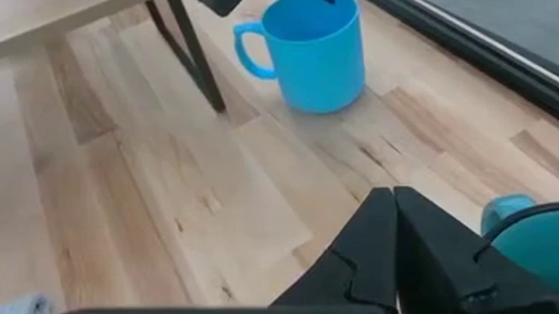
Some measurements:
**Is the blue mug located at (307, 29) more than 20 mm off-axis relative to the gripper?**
Yes.

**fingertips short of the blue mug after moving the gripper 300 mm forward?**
Yes.

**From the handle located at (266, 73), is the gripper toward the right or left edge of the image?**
Right.

